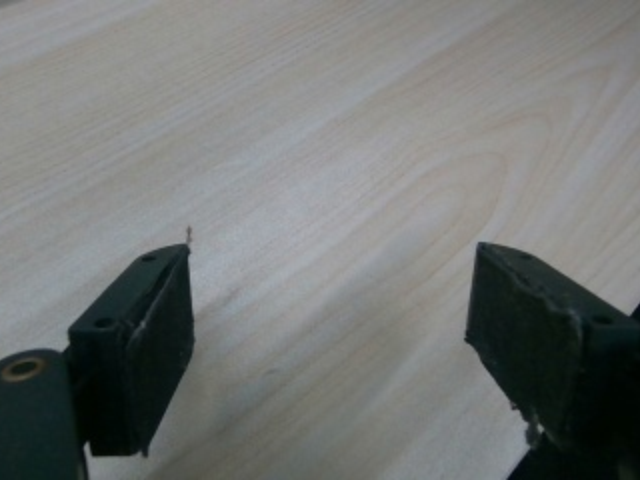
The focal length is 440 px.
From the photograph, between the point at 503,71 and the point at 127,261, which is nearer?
the point at 127,261

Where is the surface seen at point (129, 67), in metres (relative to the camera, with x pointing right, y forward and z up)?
(-0.066, 0.146, 0.060)

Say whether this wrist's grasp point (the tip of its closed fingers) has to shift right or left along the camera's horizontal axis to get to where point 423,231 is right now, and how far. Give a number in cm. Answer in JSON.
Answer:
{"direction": "right", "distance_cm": 2.9}

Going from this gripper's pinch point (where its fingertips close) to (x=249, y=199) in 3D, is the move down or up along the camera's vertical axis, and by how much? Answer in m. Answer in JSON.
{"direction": "up", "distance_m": 0.020}

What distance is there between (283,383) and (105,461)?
0.044 meters

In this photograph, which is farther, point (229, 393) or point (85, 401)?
point (229, 393)

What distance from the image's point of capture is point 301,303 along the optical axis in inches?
4.82

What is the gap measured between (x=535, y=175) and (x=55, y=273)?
0.517ft

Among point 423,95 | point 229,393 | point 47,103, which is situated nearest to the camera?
point 229,393

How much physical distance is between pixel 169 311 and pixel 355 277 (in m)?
0.063

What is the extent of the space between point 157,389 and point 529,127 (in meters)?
0.158

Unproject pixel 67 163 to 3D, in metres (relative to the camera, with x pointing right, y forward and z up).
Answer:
(-0.077, 0.128, 0.023)

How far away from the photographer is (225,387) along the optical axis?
110mm

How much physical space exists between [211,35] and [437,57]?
0.088m

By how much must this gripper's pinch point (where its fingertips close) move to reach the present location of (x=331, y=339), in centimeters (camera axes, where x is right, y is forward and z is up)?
(-0.1, 0.6, -2.0)

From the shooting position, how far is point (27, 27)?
0.479ft

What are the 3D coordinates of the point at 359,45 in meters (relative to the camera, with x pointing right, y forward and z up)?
(0.015, 0.170, 0.076)

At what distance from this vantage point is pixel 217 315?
0.117 metres

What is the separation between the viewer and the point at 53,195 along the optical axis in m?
0.123

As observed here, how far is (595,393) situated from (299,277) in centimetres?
7.6

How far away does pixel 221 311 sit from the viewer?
0.118 metres

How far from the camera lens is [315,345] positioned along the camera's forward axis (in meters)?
0.118

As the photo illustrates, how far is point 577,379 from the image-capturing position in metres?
0.068

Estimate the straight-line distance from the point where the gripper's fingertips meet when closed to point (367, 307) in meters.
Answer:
0.019

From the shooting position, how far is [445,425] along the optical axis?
116 mm

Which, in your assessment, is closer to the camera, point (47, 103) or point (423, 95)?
point (47, 103)

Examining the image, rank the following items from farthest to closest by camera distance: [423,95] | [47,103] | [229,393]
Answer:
[423,95], [47,103], [229,393]
